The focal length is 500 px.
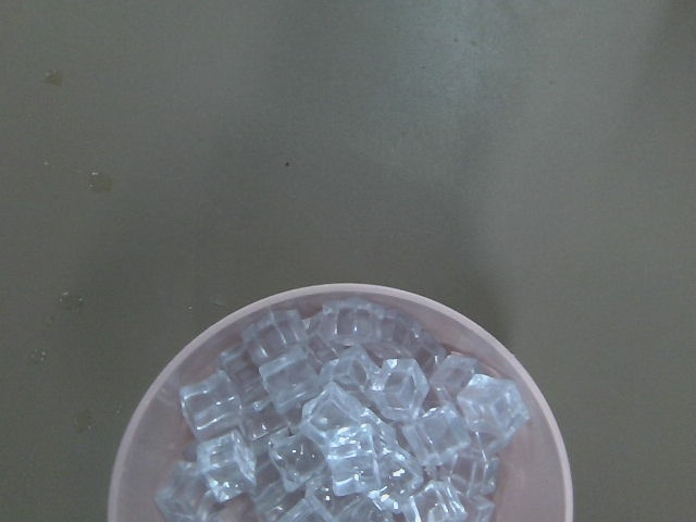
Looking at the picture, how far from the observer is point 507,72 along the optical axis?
31.6 centimetres

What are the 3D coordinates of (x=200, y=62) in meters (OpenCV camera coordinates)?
(-0.090, -0.120, 0.306)

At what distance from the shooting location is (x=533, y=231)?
1.048 ft

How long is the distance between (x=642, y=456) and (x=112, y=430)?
1.106 feet

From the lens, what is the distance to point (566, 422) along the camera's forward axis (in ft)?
1.061

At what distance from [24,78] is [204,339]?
0.700ft

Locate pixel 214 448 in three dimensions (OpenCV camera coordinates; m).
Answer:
(-0.066, 0.093, 0.248)

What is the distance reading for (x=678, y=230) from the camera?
1.065ft

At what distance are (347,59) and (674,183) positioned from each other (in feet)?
0.736

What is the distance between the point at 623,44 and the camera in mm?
320

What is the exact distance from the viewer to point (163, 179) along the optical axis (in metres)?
0.306

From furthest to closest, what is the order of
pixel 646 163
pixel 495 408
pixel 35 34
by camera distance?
pixel 646 163 → pixel 35 34 → pixel 495 408

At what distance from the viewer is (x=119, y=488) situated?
0.210m

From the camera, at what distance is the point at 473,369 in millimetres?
253

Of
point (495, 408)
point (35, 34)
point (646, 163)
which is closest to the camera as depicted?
point (495, 408)

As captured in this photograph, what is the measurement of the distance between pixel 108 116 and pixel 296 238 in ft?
0.442

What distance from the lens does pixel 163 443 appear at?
9.74 inches

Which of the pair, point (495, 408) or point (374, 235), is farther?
point (374, 235)

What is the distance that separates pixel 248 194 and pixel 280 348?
0.106 metres

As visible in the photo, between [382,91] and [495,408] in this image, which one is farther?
[382,91]

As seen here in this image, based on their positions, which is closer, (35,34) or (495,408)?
(495,408)

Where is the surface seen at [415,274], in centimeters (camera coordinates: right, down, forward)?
(4.2, 1.0, 31.6)

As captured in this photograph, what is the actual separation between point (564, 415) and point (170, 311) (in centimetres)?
25.8
